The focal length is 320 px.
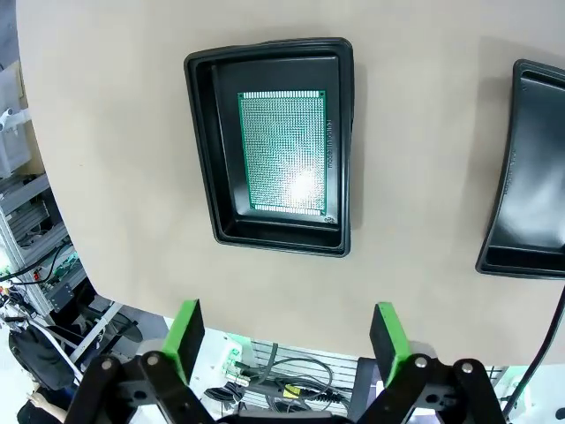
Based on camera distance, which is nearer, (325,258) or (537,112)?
(537,112)

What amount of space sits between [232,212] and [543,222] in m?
0.325

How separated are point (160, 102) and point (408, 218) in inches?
10.82

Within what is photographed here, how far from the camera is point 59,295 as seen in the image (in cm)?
130.4

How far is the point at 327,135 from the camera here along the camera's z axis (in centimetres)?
26.6

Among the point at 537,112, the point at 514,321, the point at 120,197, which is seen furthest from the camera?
the point at 120,197

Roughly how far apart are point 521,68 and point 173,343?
0.884 feet

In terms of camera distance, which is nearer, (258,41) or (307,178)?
(258,41)

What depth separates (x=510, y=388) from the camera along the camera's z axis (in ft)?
1.635

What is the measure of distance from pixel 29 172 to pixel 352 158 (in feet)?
5.672

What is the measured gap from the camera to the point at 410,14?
0.194m

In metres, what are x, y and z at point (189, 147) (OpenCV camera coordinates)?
(-0.097, -0.077, 0.314)

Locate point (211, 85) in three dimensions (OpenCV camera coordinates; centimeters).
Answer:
(-6.5, -12.4, 26.6)

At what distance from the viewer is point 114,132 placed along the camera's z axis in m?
0.333

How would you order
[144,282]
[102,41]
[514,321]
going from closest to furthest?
[102,41] → [514,321] → [144,282]

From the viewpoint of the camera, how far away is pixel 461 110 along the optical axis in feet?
0.720

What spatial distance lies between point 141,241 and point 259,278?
7.08 inches

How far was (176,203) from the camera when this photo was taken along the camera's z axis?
0.359 metres

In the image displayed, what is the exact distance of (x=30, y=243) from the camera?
1547 mm

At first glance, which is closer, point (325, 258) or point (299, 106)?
point (299, 106)

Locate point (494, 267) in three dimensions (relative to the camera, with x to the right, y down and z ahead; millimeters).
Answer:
(197, 43, 244)

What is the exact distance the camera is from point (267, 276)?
373mm

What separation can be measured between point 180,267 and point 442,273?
329 mm
